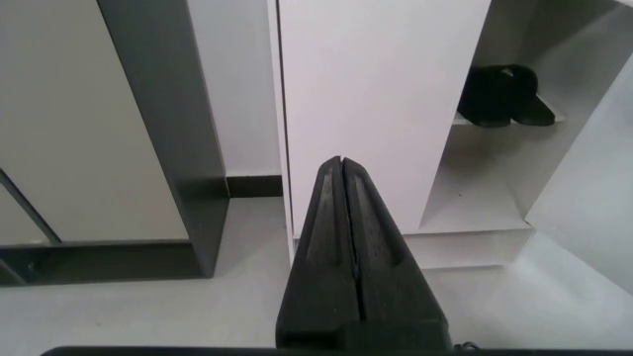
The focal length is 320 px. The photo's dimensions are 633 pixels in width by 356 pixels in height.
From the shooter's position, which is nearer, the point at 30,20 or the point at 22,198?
the point at 30,20

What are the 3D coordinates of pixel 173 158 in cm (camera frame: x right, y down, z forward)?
(-24.6, -4.3, 56.8)

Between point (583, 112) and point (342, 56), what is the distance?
0.432 m

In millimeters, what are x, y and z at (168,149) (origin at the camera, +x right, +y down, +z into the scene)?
(-247, -56, 552)

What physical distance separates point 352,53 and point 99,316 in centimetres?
71.9

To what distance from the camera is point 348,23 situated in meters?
0.421

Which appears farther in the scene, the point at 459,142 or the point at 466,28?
the point at 459,142

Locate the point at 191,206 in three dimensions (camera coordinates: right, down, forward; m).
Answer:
(-0.244, 0.046, 0.645)

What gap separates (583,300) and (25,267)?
1.249m

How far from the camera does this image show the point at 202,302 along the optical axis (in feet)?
2.332

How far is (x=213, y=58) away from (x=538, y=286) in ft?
2.992

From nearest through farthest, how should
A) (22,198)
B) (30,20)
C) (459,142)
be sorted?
(30,20) < (22,198) < (459,142)

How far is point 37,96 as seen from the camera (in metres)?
0.454

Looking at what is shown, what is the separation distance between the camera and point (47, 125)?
0.482 m

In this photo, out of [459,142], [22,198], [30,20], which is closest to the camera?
[30,20]

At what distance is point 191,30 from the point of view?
0.667m

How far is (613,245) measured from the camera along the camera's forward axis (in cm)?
54.9

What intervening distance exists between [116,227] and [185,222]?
0.437 ft

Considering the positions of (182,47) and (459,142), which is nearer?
(182,47)

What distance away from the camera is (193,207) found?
65.2 centimetres

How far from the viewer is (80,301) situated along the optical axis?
0.702m

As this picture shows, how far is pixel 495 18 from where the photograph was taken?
0.660 meters

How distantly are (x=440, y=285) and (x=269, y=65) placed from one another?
633 millimetres
